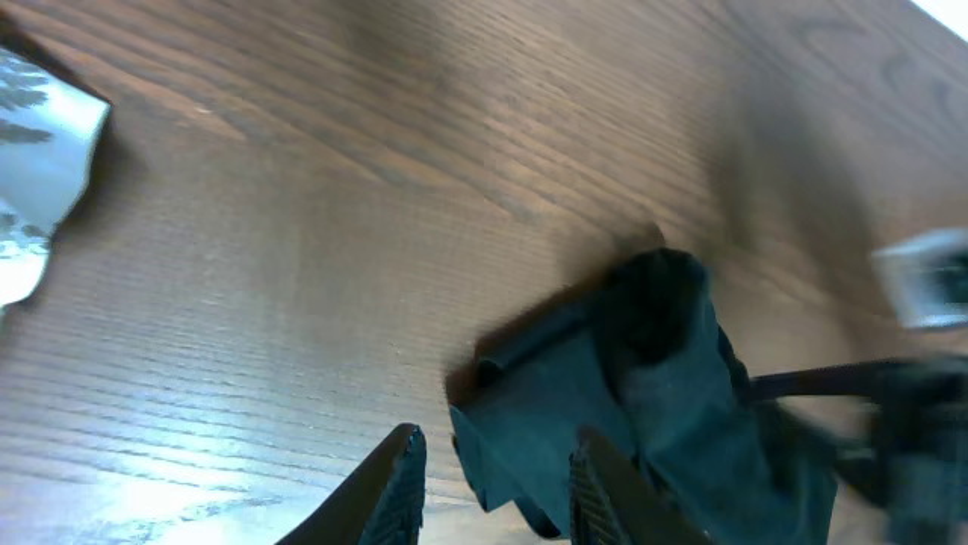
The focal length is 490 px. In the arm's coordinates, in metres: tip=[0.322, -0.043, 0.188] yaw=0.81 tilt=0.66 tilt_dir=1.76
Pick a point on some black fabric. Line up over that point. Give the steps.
Black fabric: at (623, 368)
Spot straight below the gripper: (340, 352)
Gap right in the picture ≈ 0.151 m
Gap up in the picture ≈ -0.008 m
Picture right, in the arm's axes = (cos(yaw), sin(yaw)) = (cos(0.81), sin(0.81)) = (0.689, 0.724)
Picture up, in the arm's axes = (-sin(yaw), cos(yaw)) = (-0.724, 0.689)
Move = gap right × picture right + gap up × picture up = 0.151 × (0.689, 0.724) + (-0.008) × (-0.724, 0.689) = (0.110, 0.104) m
Goal = tip + move = (0.322, -0.043) + (0.110, 0.104) = (0.432, 0.061) m
Distance to move = √(0.110² + 0.104²) = 0.151 m
Lined up before the move (within 0.02 m)? 0.151 ≥ 0.02, so no
